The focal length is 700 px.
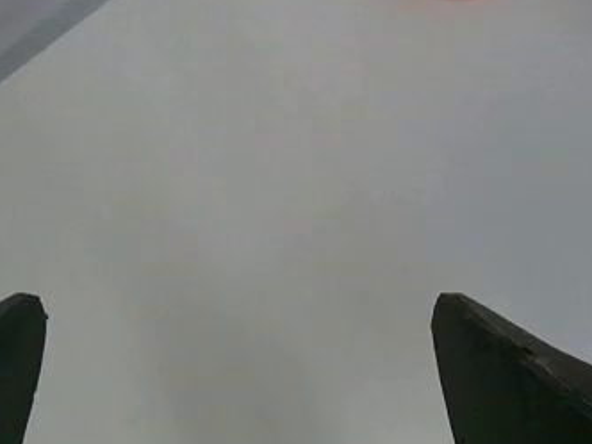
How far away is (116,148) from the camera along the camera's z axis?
431 mm

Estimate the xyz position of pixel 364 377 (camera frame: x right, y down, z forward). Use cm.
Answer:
(3.4, 7.9, 35.8)

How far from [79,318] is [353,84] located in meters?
0.213

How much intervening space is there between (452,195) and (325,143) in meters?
0.075

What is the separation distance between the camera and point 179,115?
0.421 meters

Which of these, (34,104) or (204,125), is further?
(34,104)

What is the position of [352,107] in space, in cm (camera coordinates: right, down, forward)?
(3.1, -6.3, 38.6)

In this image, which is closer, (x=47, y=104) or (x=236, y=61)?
(x=236, y=61)

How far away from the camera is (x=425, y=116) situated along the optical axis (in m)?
0.372

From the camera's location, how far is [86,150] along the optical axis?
43.8 centimetres

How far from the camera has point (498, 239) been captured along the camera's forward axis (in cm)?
35.0

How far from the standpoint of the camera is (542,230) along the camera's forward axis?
344 mm

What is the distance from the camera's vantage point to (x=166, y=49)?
1.418 ft

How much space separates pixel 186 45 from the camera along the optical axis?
429 mm

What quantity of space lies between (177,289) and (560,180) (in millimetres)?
212

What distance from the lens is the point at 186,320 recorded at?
0.395 m

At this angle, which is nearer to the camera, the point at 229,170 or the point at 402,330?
the point at 402,330

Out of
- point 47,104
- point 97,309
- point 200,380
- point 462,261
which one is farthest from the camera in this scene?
point 47,104

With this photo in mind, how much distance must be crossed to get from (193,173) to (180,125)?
0.106ft

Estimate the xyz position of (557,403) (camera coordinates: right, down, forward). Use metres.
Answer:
(0.034, 0.024, 0.094)

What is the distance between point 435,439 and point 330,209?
12.8 centimetres

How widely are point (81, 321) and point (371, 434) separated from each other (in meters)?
0.185

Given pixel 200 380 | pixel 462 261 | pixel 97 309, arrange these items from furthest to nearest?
pixel 97 309, pixel 200 380, pixel 462 261
